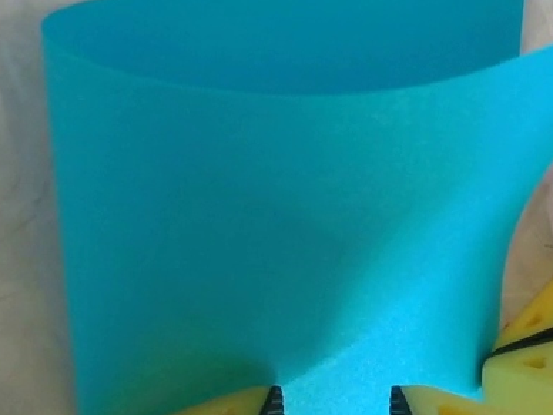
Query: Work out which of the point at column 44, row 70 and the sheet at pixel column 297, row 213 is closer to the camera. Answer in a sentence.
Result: Of the point at column 44, row 70 and the sheet at pixel column 297, row 213, the one in front from the camera's view is the point at column 44, row 70.
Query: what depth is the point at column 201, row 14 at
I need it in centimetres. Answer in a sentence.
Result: From the lens, the point at column 201, row 14 is about 6.6 cm away.
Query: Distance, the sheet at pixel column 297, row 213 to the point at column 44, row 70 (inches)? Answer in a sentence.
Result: The sheet at pixel column 297, row 213 and the point at column 44, row 70 sit about 1.5 in from each other.
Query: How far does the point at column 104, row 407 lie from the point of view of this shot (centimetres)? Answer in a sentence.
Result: Relative to the camera, the point at column 104, row 407 sits at a depth of 7.4 cm.
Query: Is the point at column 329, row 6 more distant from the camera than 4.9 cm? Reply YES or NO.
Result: YES
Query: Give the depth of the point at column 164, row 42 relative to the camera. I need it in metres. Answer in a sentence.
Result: In camera coordinates, the point at column 164, row 42 has a depth of 0.065 m.
